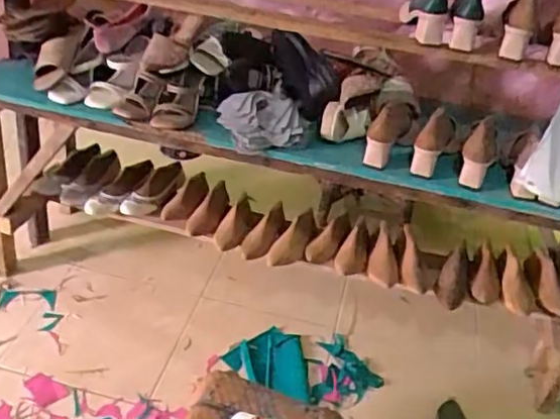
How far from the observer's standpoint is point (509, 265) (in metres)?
1.570

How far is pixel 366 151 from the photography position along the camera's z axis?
1.304 metres

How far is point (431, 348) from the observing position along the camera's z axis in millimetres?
1629

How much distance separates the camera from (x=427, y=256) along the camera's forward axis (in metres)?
1.655

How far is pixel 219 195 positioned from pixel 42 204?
1.829ft

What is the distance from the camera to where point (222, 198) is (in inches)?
68.74

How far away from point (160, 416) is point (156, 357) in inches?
7.68

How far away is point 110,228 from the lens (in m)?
1.950

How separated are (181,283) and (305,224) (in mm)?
428

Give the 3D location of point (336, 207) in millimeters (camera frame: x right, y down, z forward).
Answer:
(185, -7, 2017)

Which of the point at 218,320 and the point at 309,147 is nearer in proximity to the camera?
the point at 309,147

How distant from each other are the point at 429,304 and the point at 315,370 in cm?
34.0

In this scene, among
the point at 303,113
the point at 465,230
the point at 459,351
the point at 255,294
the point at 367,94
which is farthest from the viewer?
the point at 465,230

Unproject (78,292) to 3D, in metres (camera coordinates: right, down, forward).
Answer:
(-0.557, 0.228, 1.706)

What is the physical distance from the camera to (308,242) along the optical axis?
5.401 ft

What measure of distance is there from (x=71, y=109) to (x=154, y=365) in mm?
670

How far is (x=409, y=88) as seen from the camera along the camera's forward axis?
1358mm

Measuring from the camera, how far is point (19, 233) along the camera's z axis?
1.790 metres

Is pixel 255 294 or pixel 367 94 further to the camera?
pixel 255 294

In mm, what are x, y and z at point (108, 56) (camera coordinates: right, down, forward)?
(-392, -350, 1409)

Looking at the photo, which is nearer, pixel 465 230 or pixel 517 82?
pixel 517 82

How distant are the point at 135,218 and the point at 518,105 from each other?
3.402ft

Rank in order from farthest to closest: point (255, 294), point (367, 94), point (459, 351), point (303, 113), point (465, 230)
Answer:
point (465, 230), point (255, 294), point (459, 351), point (303, 113), point (367, 94)
